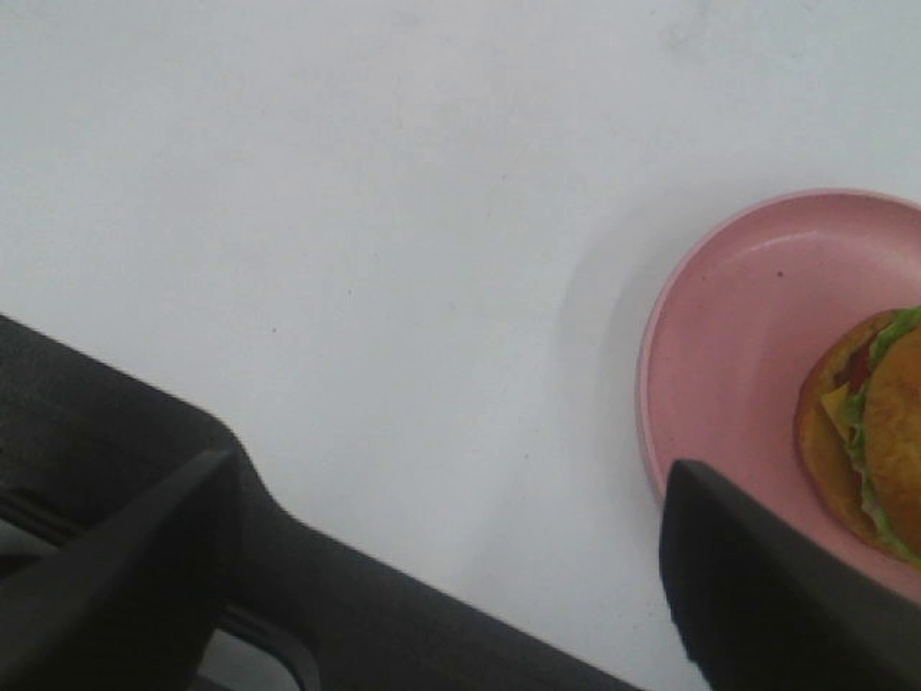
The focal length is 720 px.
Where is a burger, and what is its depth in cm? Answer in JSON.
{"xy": [878, 439], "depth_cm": 26.1}
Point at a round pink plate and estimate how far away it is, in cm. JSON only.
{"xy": [720, 331], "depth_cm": 33.4}
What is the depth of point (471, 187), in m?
0.356
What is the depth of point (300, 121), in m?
0.361
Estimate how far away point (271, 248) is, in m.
0.342
